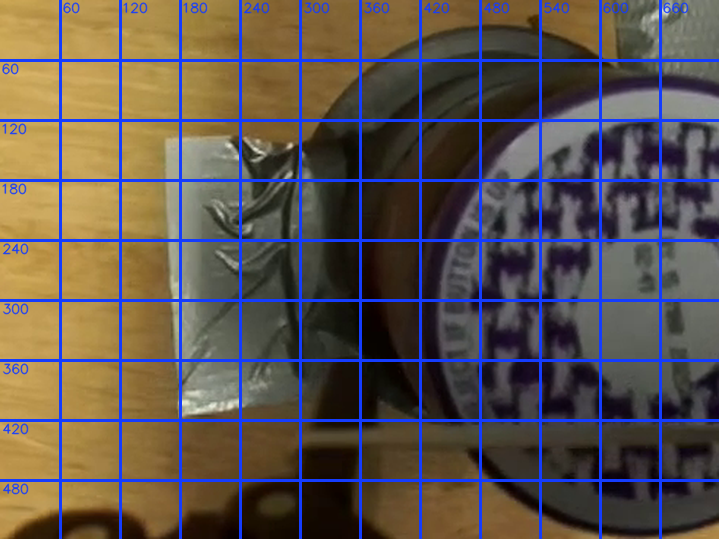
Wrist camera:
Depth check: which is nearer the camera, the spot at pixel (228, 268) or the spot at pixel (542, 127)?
the spot at pixel (542, 127)
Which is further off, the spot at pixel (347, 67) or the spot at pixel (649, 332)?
the spot at pixel (347, 67)
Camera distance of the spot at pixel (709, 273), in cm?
14.3 cm
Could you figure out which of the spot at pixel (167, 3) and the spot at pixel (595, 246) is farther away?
the spot at pixel (167, 3)
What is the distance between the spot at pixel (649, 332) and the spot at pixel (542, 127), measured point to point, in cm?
3.2 cm
